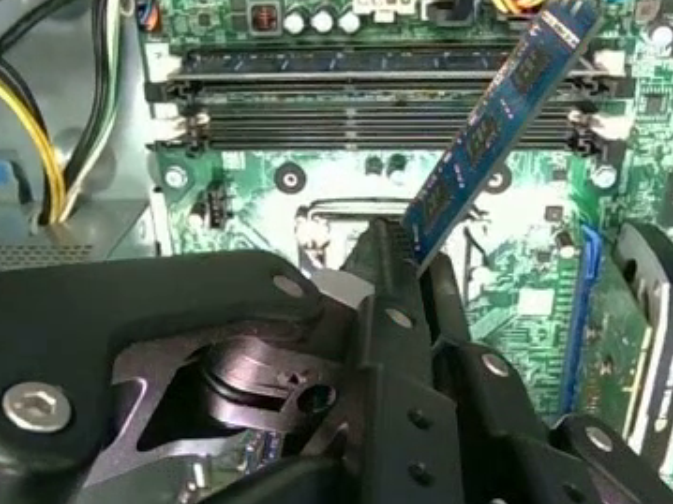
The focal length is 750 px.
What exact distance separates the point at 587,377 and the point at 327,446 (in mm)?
201

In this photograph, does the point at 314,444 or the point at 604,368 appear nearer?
the point at 314,444

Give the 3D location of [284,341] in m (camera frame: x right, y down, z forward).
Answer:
(-0.008, 0.014, 0.115)

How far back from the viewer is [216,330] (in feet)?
0.340

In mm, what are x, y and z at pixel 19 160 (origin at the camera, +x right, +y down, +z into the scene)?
(-125, -36, 298)

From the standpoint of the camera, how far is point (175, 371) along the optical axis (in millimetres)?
103

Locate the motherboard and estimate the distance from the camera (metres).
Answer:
(312, 193), 0.282 metres

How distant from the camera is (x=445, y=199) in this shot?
16.3cm

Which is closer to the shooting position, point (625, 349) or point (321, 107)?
point (625, 349)

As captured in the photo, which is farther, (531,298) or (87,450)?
(531,298)

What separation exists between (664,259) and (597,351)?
51 millimetres

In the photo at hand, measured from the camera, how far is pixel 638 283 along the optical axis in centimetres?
23.5

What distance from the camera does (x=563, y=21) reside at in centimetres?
14.8

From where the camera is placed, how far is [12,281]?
3.44 inches

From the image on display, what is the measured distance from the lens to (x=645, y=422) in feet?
0.757

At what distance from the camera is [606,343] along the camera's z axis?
9.97 inches

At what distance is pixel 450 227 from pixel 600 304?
12.7 centimetres

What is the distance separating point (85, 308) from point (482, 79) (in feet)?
0.634
